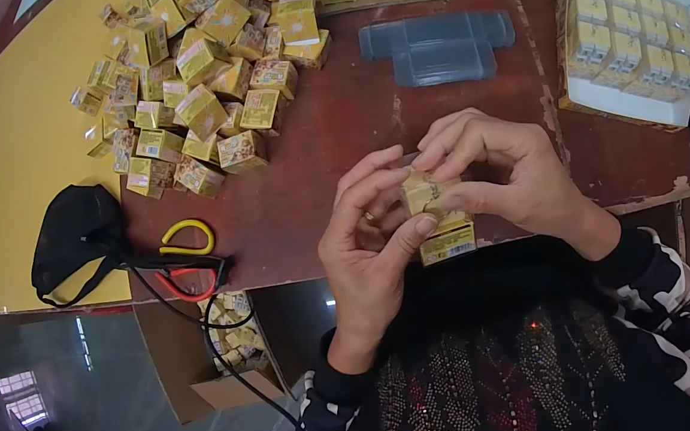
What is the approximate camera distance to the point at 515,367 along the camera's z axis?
23.7cm

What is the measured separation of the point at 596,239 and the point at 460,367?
15.1cm

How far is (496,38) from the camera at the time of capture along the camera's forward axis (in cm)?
40.4

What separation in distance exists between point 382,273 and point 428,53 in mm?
289

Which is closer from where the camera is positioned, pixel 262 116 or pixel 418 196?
pixel 418 196

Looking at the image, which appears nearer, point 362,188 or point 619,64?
point 362,188

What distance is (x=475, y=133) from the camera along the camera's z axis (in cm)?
22.7

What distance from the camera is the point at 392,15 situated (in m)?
0.452

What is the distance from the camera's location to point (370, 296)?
0.884 ft

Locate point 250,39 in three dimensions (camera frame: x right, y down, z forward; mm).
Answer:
(-126, -206, 402)

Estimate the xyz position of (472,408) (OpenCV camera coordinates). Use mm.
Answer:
(83, 140, 227)

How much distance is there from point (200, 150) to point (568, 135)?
46.6 centimetres

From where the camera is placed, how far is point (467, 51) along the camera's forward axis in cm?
40.4

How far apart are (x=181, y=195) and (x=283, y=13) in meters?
0.273

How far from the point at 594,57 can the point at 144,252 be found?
656 mm

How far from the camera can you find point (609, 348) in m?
0.205

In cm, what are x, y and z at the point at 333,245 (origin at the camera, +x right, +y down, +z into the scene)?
(-0.9, 2.2, 27.0)

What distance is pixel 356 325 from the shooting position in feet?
0.935

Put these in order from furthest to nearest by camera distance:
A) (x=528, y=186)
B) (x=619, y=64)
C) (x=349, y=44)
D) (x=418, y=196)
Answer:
(x=349, y=44) → (x=619, y=64) → (x=418, y=196) → (x=528, y=186)

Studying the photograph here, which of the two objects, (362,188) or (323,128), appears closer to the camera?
(362,188)

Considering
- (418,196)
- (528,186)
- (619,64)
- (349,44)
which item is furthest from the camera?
(349,44)

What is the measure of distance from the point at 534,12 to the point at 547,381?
1.567 feet

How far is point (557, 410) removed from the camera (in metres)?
0.190
